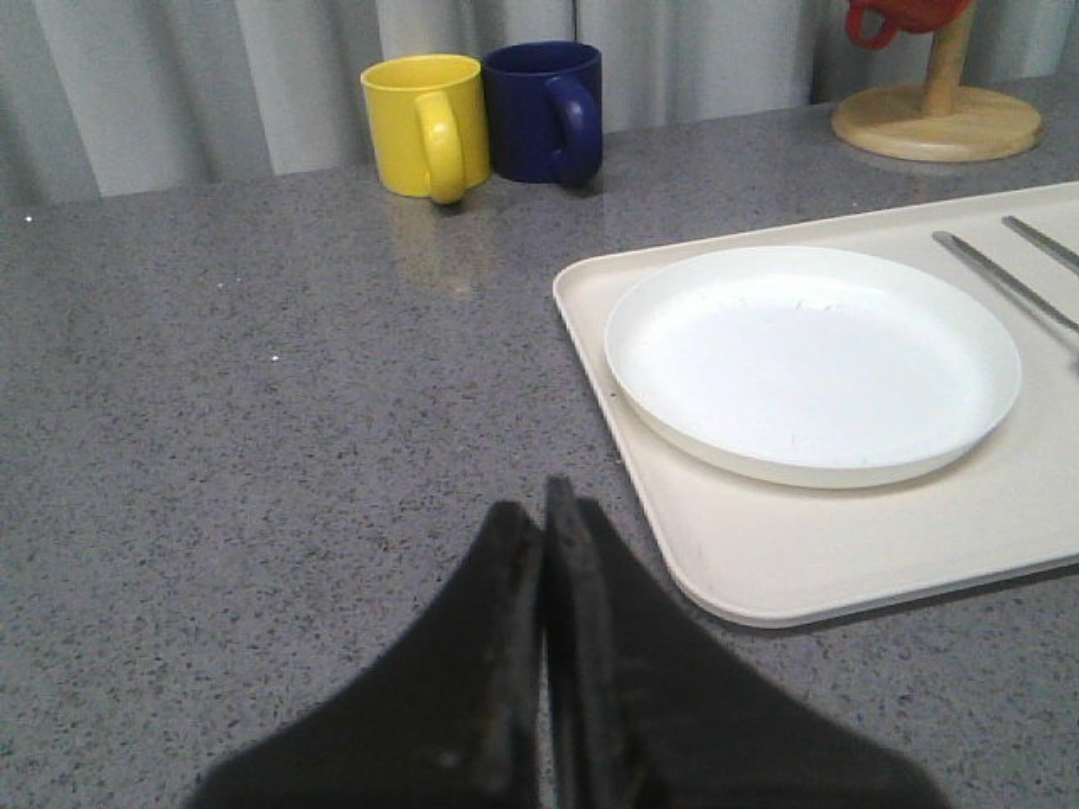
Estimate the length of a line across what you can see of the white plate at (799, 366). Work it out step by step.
Physical size ≈ 18.3 cm
Edge pixels: (606, 351), (1021, 383)
Size in the image = √((1021 − 606)² + (383 − 351)²) = 416 px
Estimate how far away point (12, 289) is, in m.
0.539
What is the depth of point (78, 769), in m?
0.263
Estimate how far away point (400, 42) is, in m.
0.641
